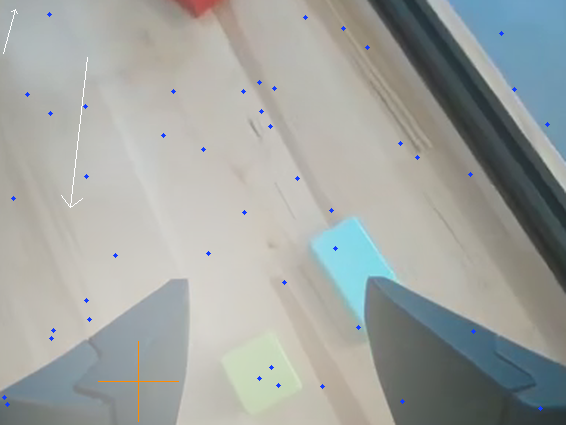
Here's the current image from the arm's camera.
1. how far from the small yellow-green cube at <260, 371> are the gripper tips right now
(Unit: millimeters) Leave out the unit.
133
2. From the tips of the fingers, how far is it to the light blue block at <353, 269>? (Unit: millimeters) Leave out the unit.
157
